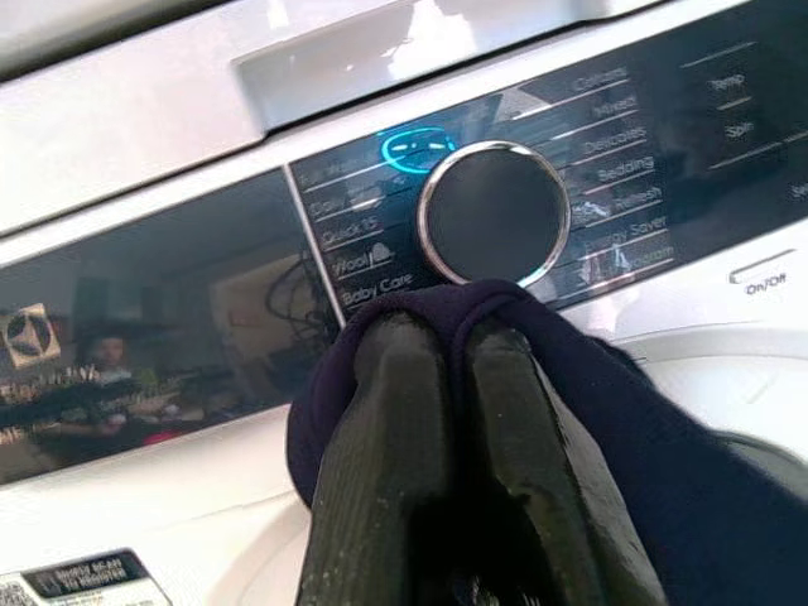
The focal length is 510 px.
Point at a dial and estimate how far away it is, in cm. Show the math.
Location: (495, 202)
Endpoints: (418, 208), (569, 217)
Size in pixels = √((569 − 418)² + (217 − 208)²) = 151 px
Real size ≈ 5.6 cm
Distance = focal length × real size ÷ size in pixels = 510 × 5.6 ÷ 151 = 18.9 cm
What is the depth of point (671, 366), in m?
0.233
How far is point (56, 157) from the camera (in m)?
0.173
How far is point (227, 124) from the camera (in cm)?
17.7
